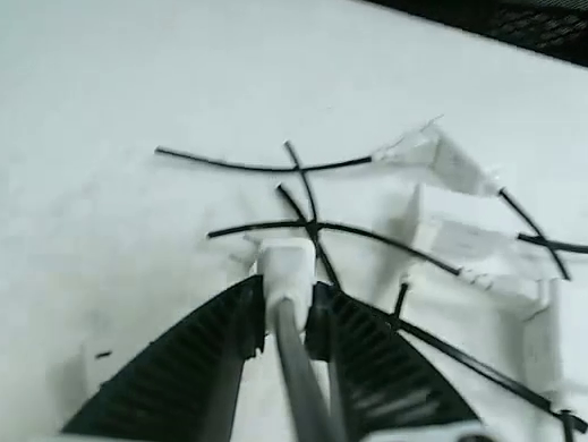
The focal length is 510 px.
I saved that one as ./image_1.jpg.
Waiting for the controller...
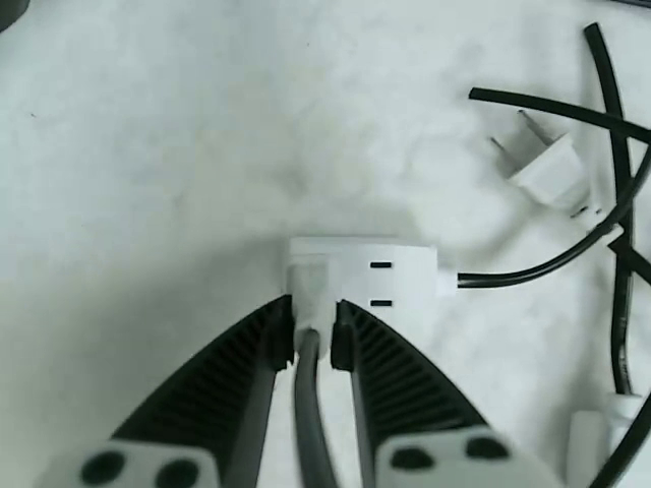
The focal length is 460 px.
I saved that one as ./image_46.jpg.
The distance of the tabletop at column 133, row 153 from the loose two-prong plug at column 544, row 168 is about 0.142 m.
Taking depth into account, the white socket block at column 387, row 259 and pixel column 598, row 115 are 0.089 m apart.
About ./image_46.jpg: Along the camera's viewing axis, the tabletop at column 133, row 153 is 0.162 m out.
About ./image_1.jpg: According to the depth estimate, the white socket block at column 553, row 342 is 0.242 m from the camera.
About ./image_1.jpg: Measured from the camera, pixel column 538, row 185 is 0.311 m away.
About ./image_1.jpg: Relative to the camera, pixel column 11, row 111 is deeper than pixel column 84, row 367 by 0.101 m.
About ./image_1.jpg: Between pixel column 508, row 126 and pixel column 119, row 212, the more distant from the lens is pixel column 508, row 126.
